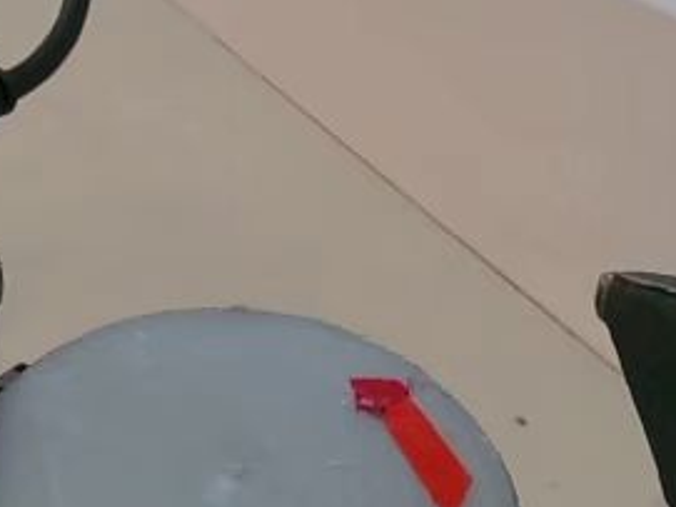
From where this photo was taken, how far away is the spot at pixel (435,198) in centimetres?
approx. 46.1 cm

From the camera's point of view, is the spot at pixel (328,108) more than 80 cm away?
no

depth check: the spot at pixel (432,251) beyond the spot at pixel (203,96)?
no

